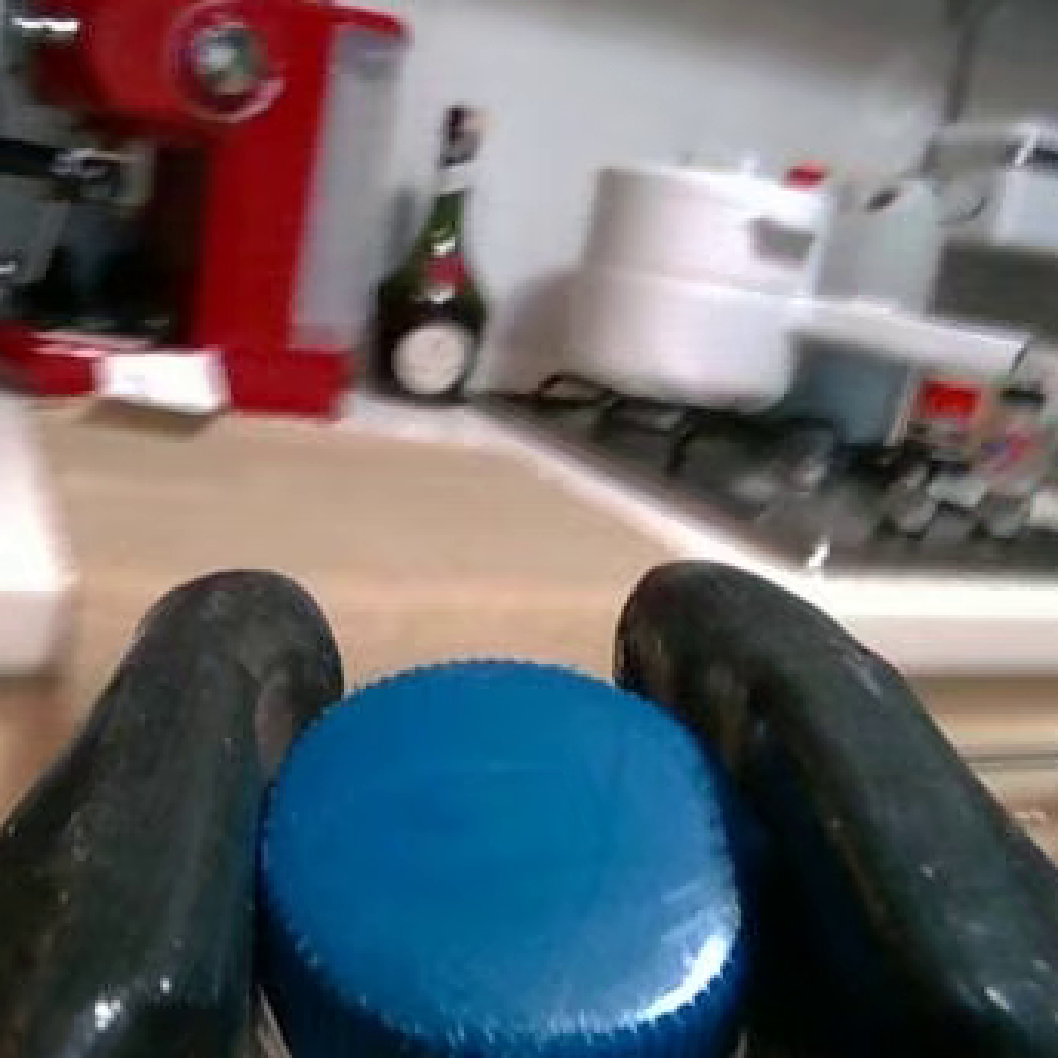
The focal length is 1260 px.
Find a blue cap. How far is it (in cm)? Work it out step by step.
Location: (505, 954)
Endpoints: (262, 919), (742, 919)
Apparent size = 742 - 262 = 480 px
Actual size ≈ 2.6 cm
Distance = focal length × actual size / apparent size = 1260 × 2.6 / 480 = 6.8 cm
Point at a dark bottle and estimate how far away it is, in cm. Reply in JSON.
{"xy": [432, 306], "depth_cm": 98.3}
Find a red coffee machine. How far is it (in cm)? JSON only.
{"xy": [204, 78], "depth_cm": 76.4}
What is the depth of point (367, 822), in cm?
7.1
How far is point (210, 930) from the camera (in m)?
0.060
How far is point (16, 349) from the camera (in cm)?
79.2
